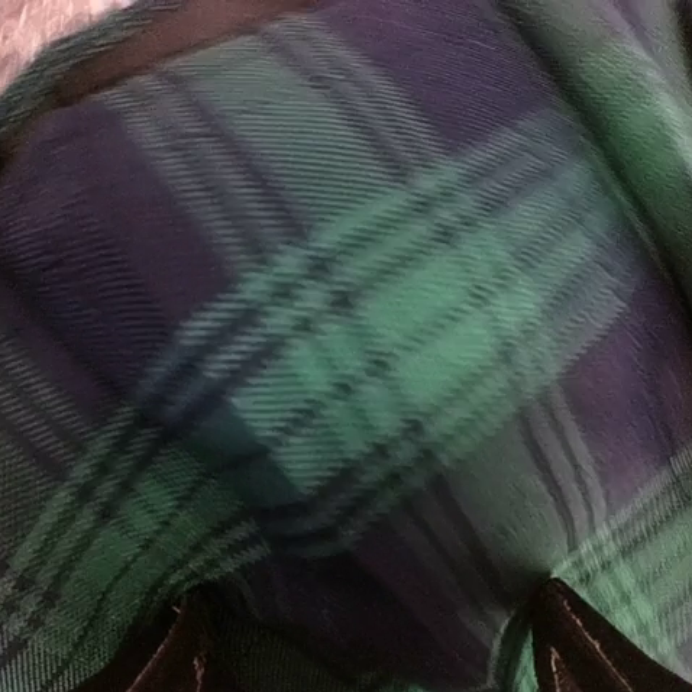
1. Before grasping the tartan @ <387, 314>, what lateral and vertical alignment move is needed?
0 centimetres right and 6 centimetres up
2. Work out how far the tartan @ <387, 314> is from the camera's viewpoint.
about 8 centimetres
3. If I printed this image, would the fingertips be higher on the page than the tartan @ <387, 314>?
no
